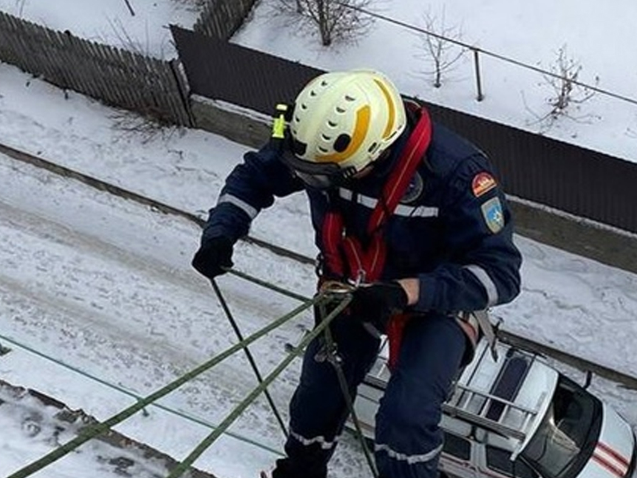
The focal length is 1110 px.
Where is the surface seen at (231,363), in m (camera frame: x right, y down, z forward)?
(-0.95, 1.36, 12.30)

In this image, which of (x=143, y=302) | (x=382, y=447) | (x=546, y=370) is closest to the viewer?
(x=382, y=447)

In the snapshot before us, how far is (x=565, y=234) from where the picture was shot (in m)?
12.8

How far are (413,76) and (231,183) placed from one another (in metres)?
7.03

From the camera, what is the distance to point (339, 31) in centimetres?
1438

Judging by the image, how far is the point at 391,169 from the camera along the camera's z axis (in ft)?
21.5

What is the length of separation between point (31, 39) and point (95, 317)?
13.4ft

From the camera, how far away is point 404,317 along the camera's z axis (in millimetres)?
6715

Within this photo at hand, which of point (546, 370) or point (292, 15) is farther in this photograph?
point (292, 15)

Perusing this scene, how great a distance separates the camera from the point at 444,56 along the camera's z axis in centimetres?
1385

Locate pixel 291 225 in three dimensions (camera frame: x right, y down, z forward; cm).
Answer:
(-32, -17, 1359)

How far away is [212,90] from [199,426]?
4698mm

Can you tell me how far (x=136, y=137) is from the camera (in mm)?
14699

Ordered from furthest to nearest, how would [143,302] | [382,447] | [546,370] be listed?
[143,302] > [546,370] > [382,447]

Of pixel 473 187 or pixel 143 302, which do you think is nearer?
pixel 473 187

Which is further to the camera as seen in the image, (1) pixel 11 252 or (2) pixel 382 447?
(1) pixel 11 252

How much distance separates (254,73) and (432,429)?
818cm

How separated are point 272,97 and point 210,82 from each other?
0.87 m

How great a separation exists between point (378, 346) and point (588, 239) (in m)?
5.86

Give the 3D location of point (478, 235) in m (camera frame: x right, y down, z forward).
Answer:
(0.94, -0.02, 6.50)

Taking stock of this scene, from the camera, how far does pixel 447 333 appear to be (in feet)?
21.8

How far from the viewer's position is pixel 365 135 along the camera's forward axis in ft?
20.7

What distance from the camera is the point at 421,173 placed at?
21.5 ft
